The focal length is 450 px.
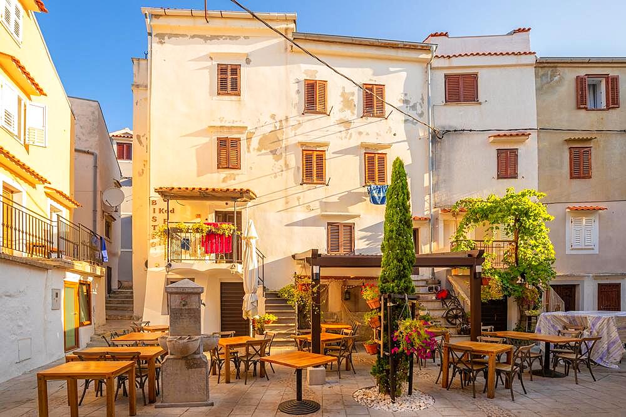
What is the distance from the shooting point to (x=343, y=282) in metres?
15.3

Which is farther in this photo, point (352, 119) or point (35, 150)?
point (352, 119)

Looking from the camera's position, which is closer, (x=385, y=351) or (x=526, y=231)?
(x=385, y=351)

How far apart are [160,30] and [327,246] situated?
9552mm

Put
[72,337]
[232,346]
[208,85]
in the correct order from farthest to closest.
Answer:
[208,85] → [72,337] → [232,346]

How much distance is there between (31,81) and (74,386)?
8.66 meters

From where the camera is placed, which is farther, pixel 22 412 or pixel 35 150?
pixel 35 150

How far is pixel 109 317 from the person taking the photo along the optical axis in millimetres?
16078

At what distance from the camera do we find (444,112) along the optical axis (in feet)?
55.2

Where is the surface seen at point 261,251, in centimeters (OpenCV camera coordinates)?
(-179, 150, 1570)

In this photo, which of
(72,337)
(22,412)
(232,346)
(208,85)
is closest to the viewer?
(22,412)

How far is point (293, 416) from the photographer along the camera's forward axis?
707cm

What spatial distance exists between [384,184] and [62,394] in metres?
11.6

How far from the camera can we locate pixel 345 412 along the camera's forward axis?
7.15 metres

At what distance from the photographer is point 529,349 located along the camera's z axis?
27.0 ft

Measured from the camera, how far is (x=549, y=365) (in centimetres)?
1045

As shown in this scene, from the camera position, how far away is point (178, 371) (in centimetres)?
743

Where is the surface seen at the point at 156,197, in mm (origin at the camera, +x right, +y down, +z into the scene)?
(-5239, -378, 14984)

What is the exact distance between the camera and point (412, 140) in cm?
1662

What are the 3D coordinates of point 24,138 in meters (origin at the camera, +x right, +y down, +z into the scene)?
(-7.70, -1.87, 11.94)

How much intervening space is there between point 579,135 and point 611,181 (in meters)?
2.07

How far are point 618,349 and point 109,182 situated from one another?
19.2 meters

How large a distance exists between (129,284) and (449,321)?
13666mm
